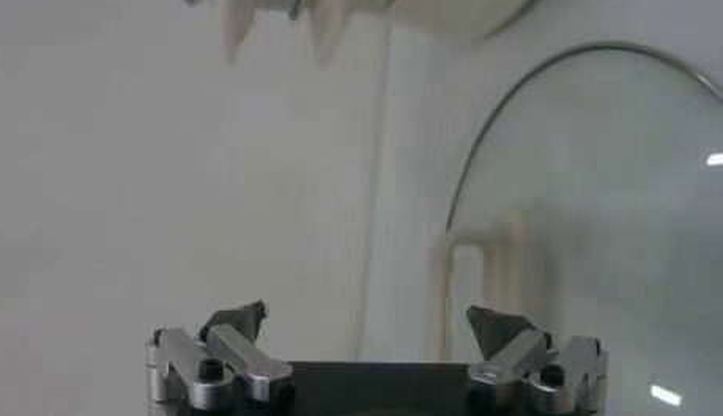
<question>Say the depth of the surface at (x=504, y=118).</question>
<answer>Close to 14.1 inches.</answer>
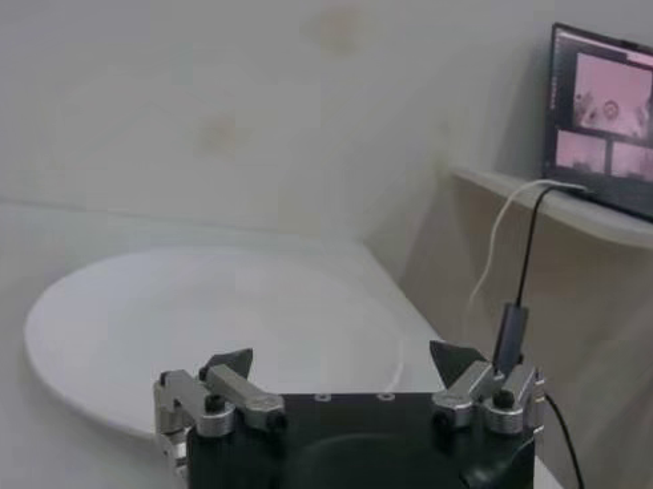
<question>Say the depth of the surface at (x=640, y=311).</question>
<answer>Close to 36.2 inches.</answer>
